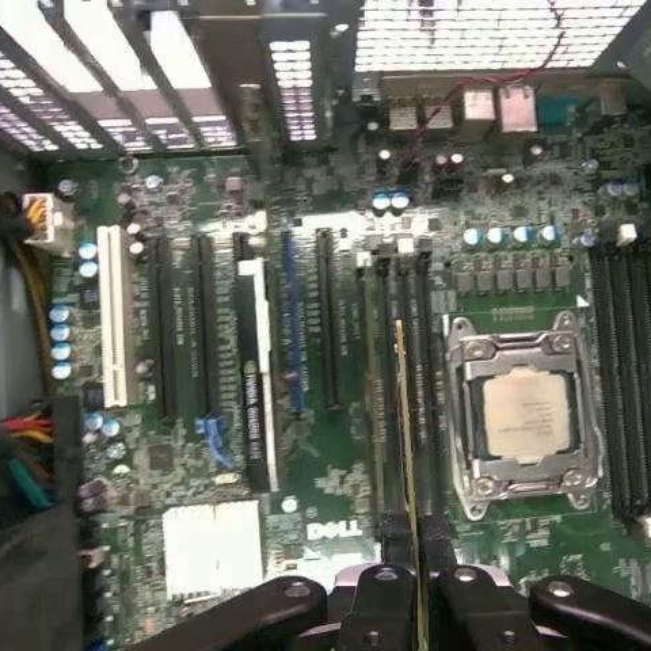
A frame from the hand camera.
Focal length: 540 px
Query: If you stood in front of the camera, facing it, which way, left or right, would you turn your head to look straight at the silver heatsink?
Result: right
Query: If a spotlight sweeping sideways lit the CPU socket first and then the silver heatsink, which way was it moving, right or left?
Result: left
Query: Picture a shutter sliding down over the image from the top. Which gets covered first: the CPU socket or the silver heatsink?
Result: the CPU socket
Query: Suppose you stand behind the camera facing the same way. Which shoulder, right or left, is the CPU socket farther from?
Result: left
